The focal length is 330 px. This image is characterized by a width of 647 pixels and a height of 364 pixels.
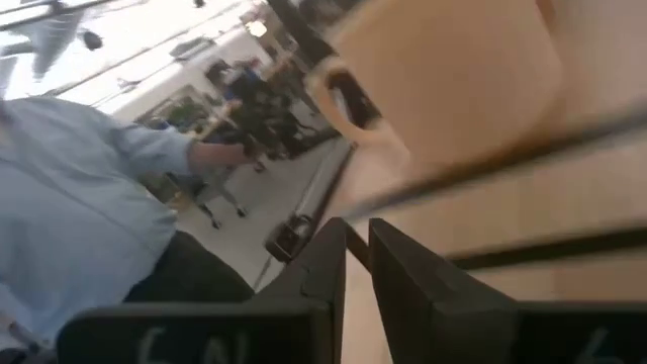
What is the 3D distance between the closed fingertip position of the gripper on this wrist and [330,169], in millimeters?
623

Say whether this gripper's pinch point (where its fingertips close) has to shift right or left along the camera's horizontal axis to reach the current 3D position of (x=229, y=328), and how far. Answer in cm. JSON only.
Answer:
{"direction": "left", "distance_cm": 2.1}

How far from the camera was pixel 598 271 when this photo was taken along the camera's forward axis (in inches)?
8.97

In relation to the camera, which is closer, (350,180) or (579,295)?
(579,295)

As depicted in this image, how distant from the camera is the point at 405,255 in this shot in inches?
3.07

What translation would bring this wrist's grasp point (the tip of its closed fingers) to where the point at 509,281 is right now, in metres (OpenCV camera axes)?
(0.139, 0.061, 0.156)

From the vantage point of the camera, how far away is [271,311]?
0.04m

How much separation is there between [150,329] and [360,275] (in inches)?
14.63

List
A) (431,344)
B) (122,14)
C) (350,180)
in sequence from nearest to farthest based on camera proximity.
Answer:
1. (431,344)
2. (350,180)
3. (122,14)

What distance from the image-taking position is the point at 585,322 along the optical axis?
0.04 metres

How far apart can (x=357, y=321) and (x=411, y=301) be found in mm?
297

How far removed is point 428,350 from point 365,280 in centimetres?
32.7

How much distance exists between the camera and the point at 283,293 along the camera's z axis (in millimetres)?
61

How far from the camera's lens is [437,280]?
0.07m

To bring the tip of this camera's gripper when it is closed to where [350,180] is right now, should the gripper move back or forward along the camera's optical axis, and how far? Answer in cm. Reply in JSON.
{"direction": "forward", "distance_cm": 51.0}

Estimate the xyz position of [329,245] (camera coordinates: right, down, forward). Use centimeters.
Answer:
(0.1, 1.6, 8.4)

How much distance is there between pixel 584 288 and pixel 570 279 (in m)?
0.01

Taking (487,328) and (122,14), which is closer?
(487,328)

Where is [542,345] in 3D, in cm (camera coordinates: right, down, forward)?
(2.5, 1.9, 3.8)

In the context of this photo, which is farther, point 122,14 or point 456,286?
point 122,14

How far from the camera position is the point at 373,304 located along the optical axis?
0.34 m

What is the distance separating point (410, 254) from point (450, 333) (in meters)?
0.03

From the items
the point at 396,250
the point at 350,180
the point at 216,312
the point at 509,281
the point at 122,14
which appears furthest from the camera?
the point at 122,14

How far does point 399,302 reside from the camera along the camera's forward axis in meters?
0.08

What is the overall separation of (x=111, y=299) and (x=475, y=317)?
0.94 metres

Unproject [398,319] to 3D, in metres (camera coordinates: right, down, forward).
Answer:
(0.017, 0.032, 0.077)

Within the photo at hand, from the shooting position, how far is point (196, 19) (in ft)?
13.07
